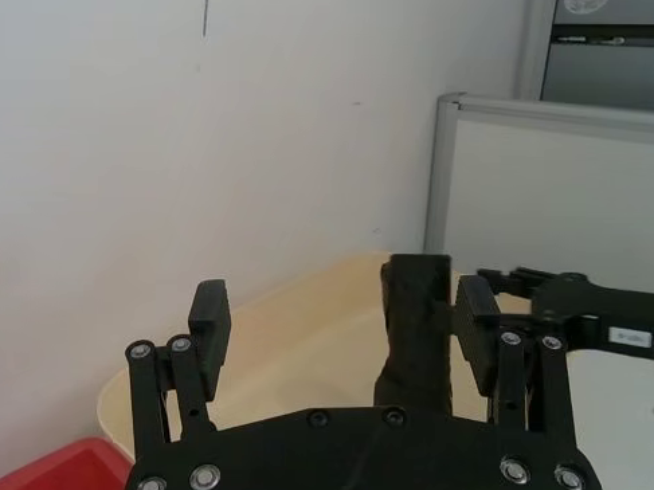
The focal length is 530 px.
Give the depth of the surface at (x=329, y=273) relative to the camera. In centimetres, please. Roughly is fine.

62 cm

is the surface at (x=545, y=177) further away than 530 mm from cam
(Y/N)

Y

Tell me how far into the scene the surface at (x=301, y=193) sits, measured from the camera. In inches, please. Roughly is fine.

22 in

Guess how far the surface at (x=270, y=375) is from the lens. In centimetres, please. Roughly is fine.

55 cm

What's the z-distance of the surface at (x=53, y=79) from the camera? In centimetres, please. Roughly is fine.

34 cm

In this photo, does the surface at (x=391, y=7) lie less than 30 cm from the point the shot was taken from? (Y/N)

N

